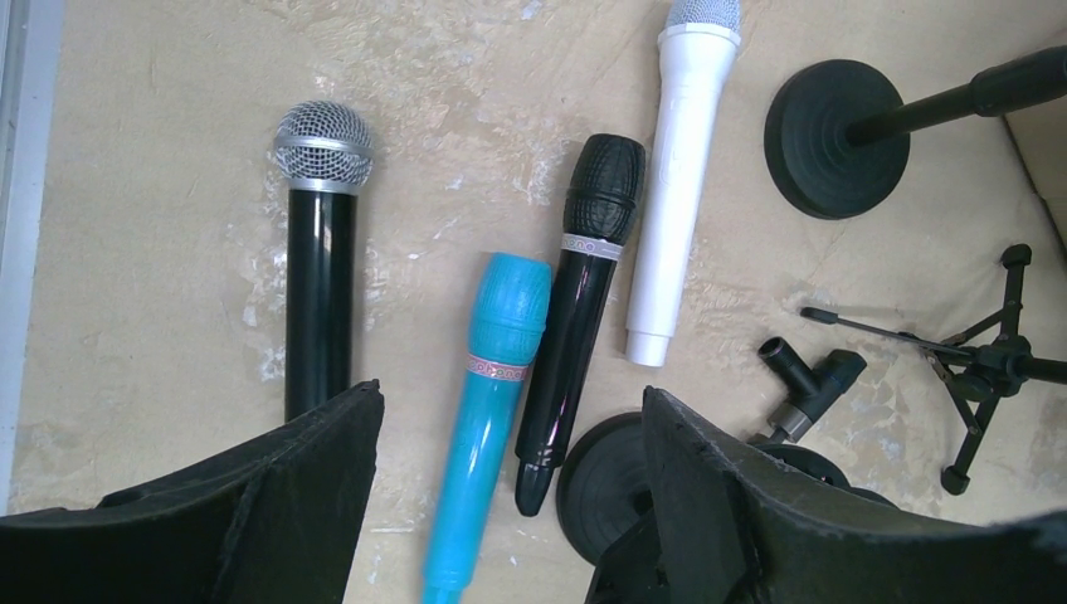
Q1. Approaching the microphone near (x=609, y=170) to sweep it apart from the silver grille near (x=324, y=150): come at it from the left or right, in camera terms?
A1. left

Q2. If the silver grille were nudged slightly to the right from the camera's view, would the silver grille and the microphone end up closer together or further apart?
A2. closer together

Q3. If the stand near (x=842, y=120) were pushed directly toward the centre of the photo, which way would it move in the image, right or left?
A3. left

